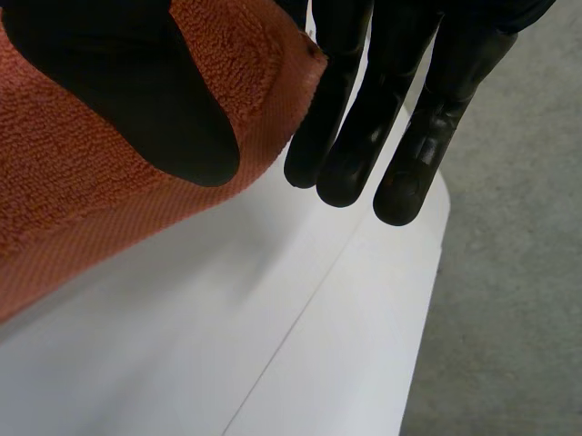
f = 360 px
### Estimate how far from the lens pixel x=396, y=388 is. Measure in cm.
28.0

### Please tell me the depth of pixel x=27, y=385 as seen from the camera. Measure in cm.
11.7

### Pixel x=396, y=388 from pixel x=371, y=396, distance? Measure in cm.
3.8

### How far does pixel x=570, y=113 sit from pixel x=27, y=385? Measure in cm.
62.2

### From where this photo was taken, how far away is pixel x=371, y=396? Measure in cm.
25.3

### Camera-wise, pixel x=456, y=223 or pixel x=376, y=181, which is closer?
pixel x=376, y=181

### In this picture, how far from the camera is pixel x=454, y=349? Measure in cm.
75.6

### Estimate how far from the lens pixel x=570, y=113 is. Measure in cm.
47.9

